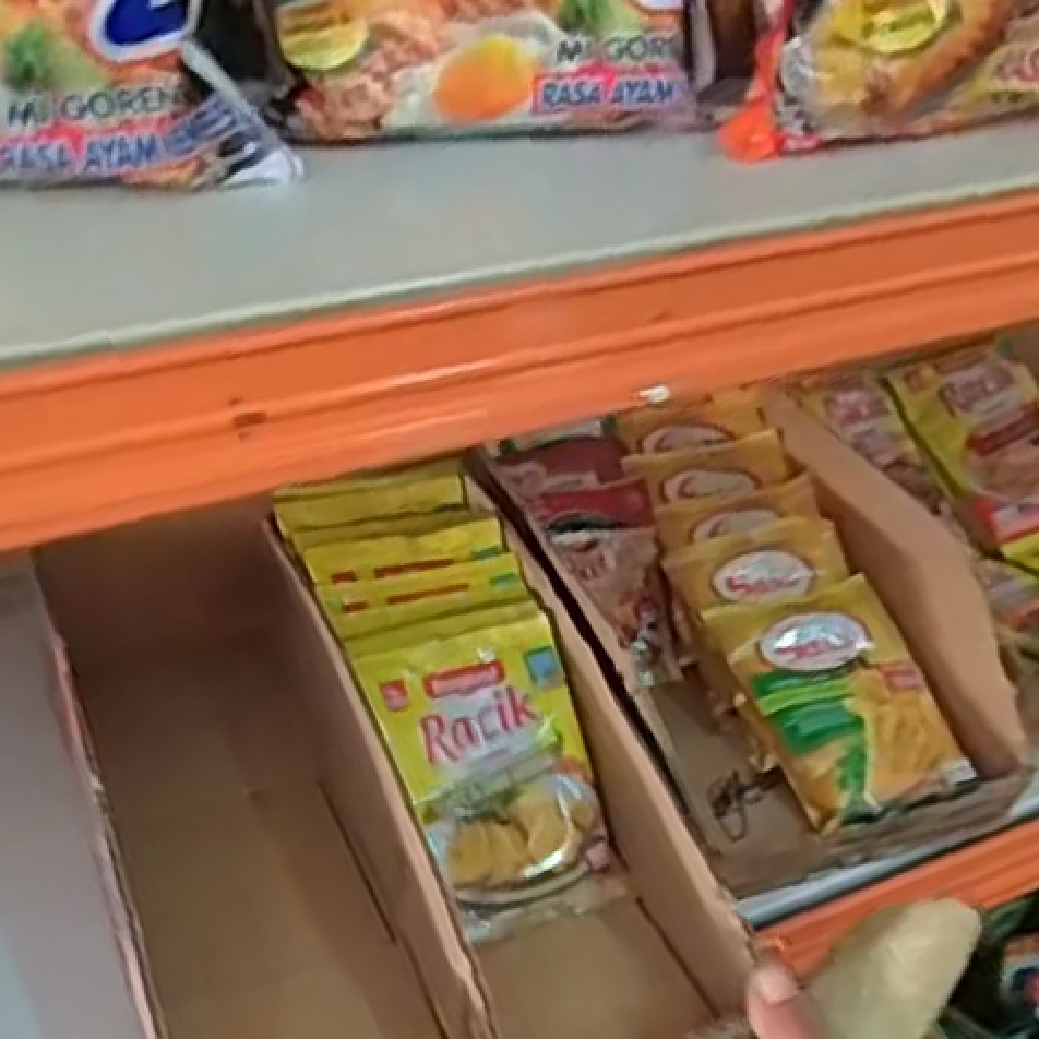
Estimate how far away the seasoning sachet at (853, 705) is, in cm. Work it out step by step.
Endpoints: (780, 598), (893, 812)
Actual span ≈ 12.4 cm
Span in pixels = √((893 − 780)² + (812 − 598)²) = 242 px
Focal length ≈ 1310 px
Depth = focal length × actual span ÷ span in pixels = 1310 × 12.4 ÷ 242 = 67.1 cm
